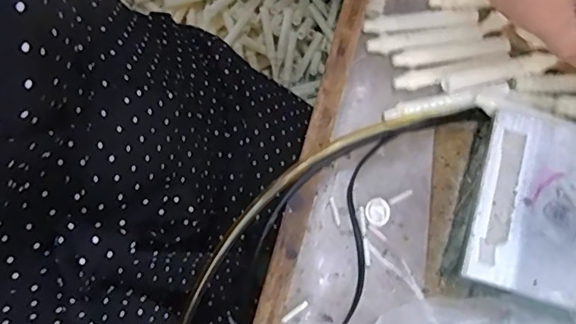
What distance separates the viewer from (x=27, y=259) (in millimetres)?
279

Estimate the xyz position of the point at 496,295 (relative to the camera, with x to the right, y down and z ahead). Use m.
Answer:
(0.138, 0.088, 0.334)

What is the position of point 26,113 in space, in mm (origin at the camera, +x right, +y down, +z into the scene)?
(-102, -19, 197)

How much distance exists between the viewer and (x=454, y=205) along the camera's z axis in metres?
0.39

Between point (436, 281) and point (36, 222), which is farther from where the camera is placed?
point (436, 281)

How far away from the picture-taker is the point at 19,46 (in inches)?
7.21

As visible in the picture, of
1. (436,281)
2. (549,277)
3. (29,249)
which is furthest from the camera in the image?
(436,281)

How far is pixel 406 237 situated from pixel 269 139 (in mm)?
169

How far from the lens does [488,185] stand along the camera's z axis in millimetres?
342

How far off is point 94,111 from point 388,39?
0.767 ft

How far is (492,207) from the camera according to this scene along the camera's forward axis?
34.0cm

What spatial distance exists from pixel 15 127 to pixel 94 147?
103 millimetres

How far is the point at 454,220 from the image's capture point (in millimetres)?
384

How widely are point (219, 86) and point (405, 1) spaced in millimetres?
181

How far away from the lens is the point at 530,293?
327mm

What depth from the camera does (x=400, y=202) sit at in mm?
388

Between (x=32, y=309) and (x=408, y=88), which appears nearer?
(x=32, y=309)

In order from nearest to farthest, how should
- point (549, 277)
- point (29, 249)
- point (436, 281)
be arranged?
1. point (29, 249)
2. point (549, 277)
3. point (436, 281)

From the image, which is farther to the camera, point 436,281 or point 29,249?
point 436,281

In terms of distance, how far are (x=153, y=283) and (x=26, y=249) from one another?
4.28 inches

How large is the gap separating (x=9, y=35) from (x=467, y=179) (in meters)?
0.33

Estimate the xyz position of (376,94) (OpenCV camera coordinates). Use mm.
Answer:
(72, -54, 408)

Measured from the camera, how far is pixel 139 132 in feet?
1.07
